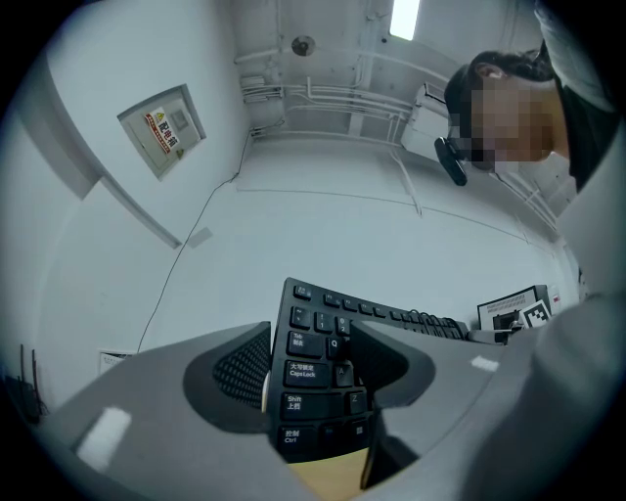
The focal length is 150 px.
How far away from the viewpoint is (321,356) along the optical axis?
0.274 ft

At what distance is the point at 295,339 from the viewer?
87 millimetres

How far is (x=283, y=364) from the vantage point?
7.5 centimetres

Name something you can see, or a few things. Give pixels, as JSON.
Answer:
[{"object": "keyboard", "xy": [391, 319]}]

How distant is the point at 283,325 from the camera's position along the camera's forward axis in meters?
0.093

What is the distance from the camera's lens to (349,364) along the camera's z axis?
0.085 meters
